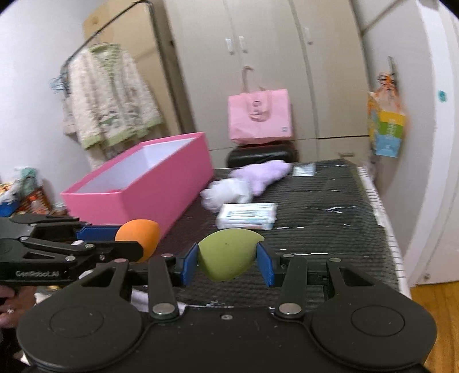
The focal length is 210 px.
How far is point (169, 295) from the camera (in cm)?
6.6
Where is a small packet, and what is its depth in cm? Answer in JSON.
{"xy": [304, 170], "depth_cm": 42.8}
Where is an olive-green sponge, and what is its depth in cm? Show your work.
Position in the image: (227, 255)
Edge pixels: (230, 228), (230, 279)
Span in the image = 279 - 228 = 51 px
Physical span ~ 3.5 cm
Depth = focal length * physical span / span in the image = 210 * 3.5 / 51 = 14.4 cm
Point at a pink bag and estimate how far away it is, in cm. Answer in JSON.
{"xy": [260, 116], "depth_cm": 100.9}
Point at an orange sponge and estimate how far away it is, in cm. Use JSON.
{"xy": [140, 237], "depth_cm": 18.8}
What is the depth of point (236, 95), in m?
1.046
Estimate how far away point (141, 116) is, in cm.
120.5
